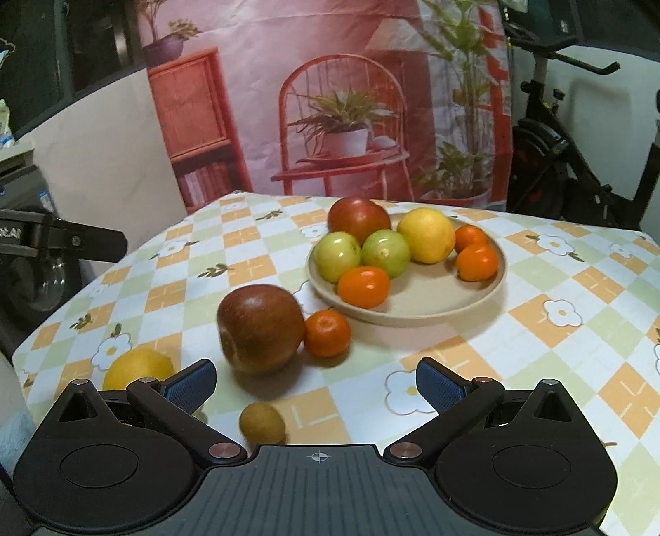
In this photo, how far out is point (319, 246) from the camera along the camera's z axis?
0.29 meters

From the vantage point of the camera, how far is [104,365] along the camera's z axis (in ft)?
0.85

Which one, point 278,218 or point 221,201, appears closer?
point 278,218

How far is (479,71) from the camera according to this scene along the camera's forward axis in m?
0.80

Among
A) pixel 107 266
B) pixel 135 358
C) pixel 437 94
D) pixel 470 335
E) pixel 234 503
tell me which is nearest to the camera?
pixel 234 503

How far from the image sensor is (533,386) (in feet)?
0.55

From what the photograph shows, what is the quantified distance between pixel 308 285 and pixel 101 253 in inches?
8.18

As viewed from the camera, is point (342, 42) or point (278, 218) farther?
point (342, 42)

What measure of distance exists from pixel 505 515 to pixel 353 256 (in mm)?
255

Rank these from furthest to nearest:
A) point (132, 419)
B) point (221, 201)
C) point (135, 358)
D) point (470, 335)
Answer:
point (221, 201) > point (470, 335) > point (135, 358) > point (132, 419)

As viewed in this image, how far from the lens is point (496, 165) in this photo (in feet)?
3.35

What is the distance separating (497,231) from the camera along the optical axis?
354mm

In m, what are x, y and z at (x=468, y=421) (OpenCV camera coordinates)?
(0.038, 0.033, 0.065)

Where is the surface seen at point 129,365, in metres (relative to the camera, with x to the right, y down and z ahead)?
(-0.126, 0.052, 0.177)

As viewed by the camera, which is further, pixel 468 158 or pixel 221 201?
pixel 468 158

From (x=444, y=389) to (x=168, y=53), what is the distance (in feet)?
3.17

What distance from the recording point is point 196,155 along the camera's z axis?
0.79 metres

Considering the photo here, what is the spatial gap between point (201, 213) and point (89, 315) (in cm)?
32.9

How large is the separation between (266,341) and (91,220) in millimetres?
1300

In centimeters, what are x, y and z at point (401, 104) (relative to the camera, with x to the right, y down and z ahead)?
(27.7, -59.7, 84.3)

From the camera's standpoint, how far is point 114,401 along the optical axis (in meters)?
0.07

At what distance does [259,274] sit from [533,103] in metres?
1.30

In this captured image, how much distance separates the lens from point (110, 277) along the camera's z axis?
0.43 meters
